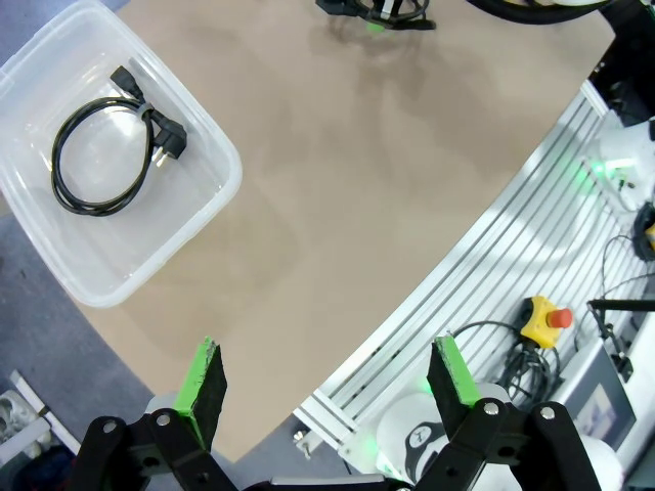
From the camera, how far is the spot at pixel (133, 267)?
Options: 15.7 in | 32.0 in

15.7 in

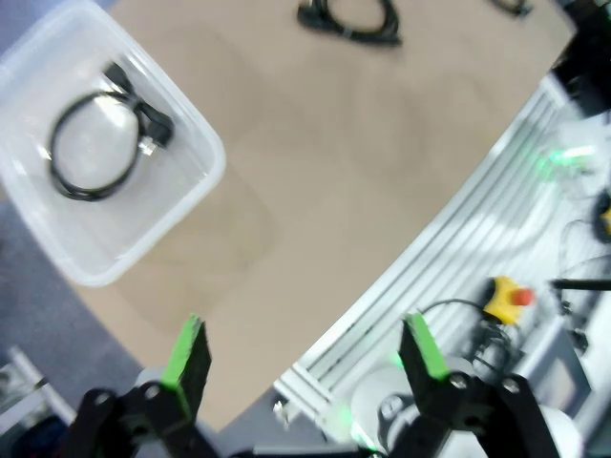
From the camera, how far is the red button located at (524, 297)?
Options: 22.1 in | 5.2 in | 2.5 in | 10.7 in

22.1 in

